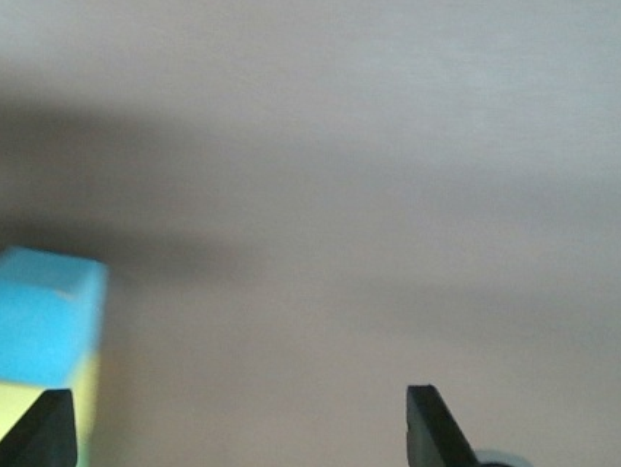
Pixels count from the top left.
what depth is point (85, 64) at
34.3 centimetres
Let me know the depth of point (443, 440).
12.5 centimetres
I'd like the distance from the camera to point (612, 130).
38.6 centimetres
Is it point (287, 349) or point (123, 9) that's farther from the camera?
point (287, 349)
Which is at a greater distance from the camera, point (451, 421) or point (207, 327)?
point (207, 327)
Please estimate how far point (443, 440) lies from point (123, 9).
31.5 centimetres
